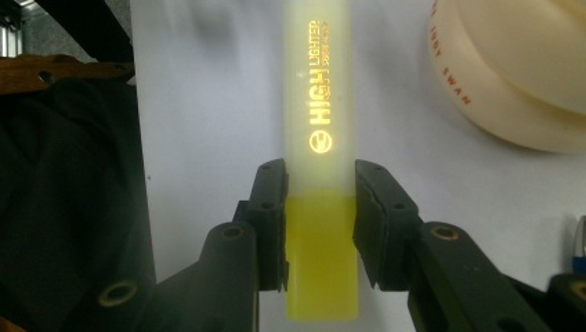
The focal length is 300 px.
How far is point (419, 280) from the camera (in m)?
0.062
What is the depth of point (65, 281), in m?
0.200
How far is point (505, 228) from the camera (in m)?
0.125
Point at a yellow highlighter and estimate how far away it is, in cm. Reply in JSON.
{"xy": [319, 205], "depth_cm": 8.2}
